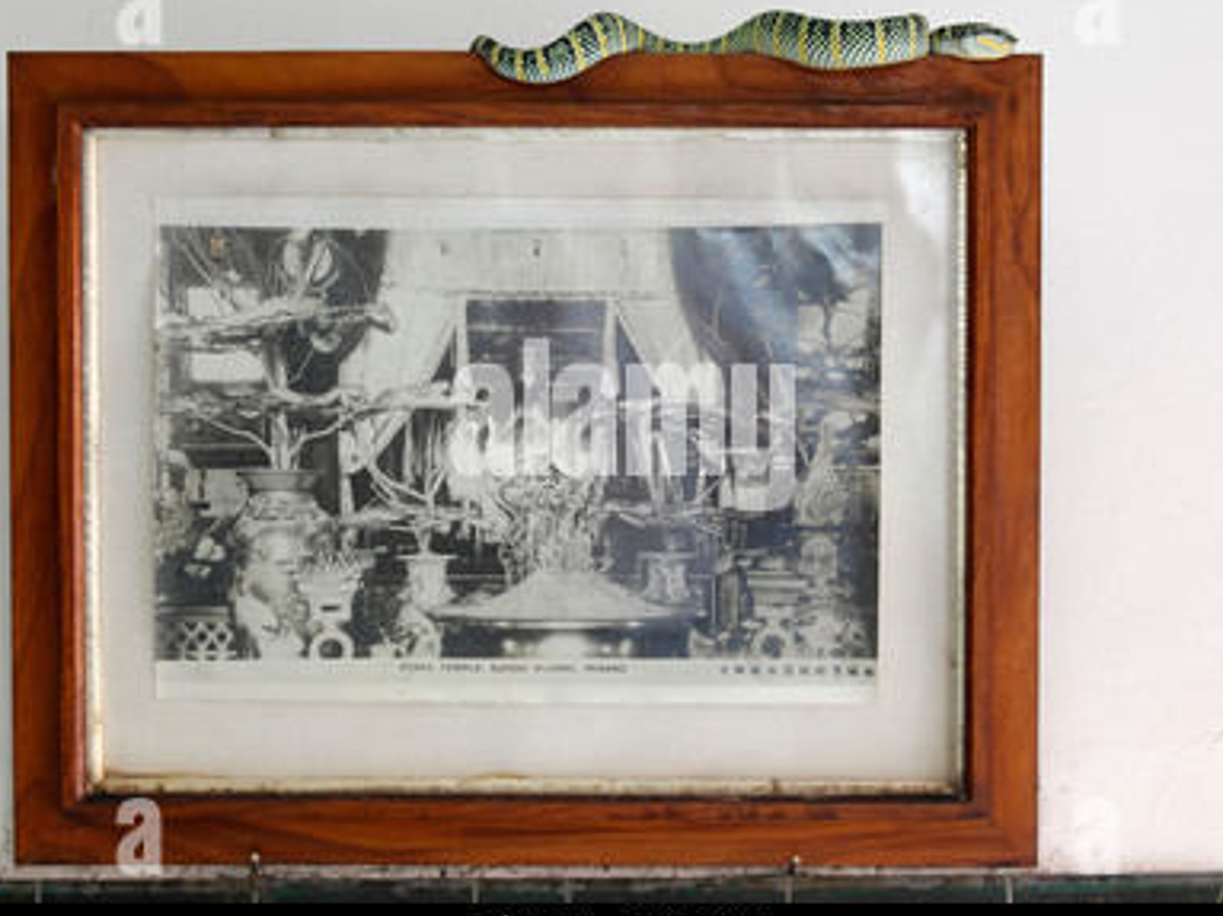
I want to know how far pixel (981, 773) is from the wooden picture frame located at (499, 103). 361 mm
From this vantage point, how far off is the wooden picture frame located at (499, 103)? 513 mm
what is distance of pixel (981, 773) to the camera 514 mm
